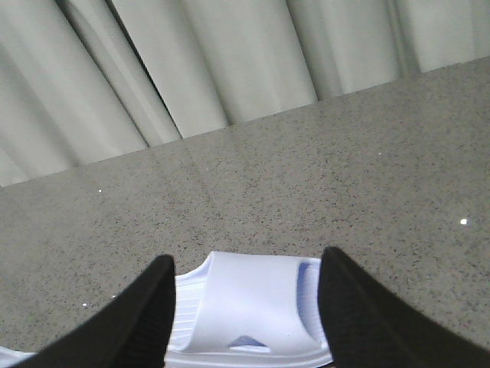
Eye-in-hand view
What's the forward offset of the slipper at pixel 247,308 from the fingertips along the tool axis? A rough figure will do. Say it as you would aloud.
Thirteen centimetres.
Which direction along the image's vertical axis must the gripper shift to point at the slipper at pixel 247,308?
Down.
